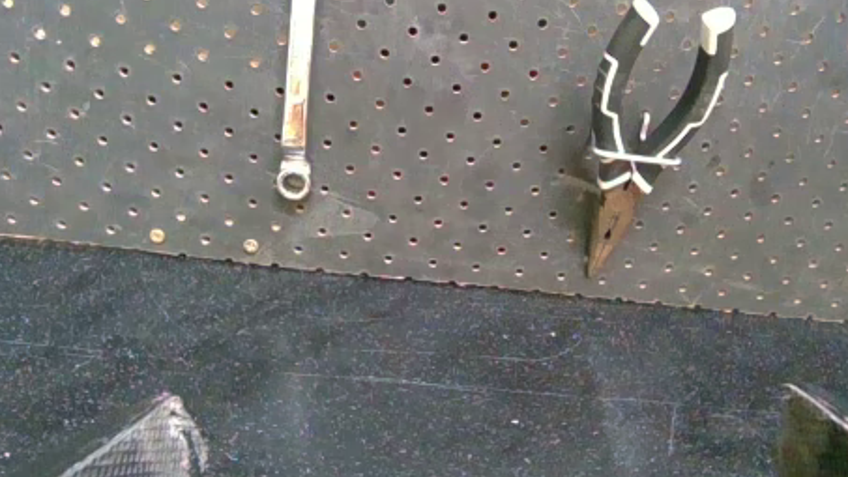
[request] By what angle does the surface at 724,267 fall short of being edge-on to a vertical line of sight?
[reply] 12°.
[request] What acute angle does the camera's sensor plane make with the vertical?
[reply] 35°.
